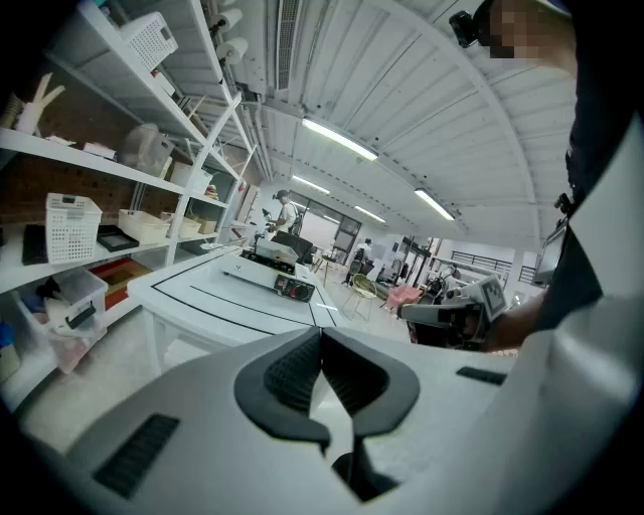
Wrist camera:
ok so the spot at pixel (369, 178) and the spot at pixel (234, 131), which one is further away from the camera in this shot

The spot at pixel (369, 178).

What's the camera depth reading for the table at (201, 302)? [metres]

0.29 metres.

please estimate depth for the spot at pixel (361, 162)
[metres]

2.85 metres.

